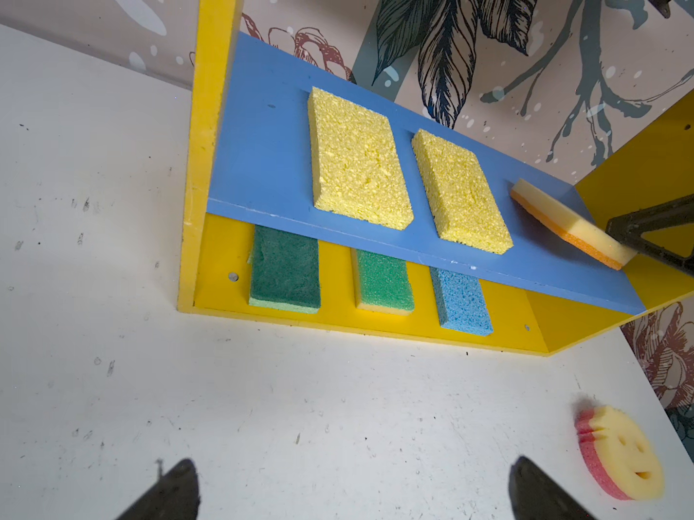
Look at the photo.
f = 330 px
**Which is nearer to the fingers' tips: the tan-yellow sponge at (x=359, y=185) or the small blue sponge at (x=463, y=314)?**
the tan-yellow sponge

